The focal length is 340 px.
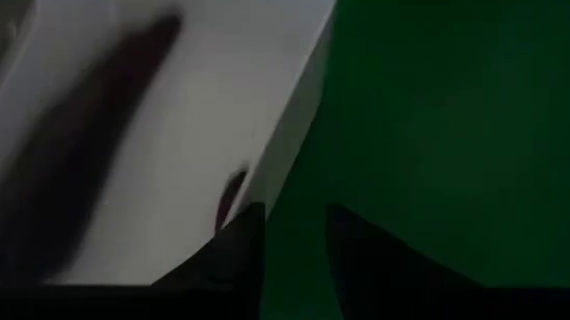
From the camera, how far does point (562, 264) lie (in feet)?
0.50

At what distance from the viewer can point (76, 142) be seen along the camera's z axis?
0.18m

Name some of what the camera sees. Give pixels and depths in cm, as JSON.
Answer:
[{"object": "long dark purple eggplant", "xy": [79, 150], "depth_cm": 17.7}]

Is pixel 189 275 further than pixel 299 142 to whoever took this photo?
No

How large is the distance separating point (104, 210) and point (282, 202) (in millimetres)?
96

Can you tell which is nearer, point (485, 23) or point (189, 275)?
point (189, 275)

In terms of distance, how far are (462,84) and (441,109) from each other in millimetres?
17

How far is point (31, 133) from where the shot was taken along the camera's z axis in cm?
17.6

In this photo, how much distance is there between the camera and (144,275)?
0.17 m

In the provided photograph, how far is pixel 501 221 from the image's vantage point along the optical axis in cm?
16.1

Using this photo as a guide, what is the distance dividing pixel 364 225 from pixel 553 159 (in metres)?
0.13

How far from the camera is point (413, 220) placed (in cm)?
16.7

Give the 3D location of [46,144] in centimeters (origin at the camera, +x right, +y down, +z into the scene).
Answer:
(-12.8, -0.8, 17.4)

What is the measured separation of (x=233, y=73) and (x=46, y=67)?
107 millimetres

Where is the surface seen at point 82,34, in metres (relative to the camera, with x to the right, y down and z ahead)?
(-0.118, -0.073, 0.190)

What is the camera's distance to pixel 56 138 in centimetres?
17.6

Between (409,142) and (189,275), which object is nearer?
(189,275)

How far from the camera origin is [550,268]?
6.06 inches
